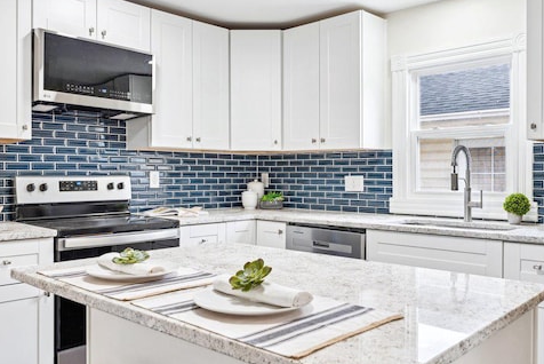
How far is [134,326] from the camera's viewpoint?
5.50 ft

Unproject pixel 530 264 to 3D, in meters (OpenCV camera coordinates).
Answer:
(1.25, 0.40, 2.57)

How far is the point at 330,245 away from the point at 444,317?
2231 mm

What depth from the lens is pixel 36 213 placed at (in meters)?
3.16

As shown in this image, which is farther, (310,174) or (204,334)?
(310,174)

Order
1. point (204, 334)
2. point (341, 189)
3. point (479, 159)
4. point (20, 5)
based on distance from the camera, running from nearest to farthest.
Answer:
1. point (204, 334)
2. point (20, 5)
3. point (479, 159)
4. point (341, 189)

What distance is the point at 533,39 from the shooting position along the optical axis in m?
2.85

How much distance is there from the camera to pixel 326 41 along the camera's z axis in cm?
380

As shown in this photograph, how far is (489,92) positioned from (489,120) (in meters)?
0.18

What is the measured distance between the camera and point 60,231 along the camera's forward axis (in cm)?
270

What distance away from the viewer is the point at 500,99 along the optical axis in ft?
11.0

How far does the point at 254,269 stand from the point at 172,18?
2.81 metres

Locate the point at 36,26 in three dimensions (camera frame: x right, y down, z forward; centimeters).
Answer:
(-133, -87, 295)

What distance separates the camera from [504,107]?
3.34 m

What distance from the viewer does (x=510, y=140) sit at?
10.8 ft

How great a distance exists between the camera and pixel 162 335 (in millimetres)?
1567

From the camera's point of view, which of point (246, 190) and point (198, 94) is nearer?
point (198, 94)

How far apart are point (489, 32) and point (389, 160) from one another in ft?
3.50

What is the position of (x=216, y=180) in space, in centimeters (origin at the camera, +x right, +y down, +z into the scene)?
(-46, -1, 439)

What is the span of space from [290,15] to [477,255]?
2.19 meters

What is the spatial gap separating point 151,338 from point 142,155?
7.82 feet

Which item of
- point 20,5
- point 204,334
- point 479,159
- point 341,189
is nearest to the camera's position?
point 204,334

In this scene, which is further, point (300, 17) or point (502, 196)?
point (300, 17)
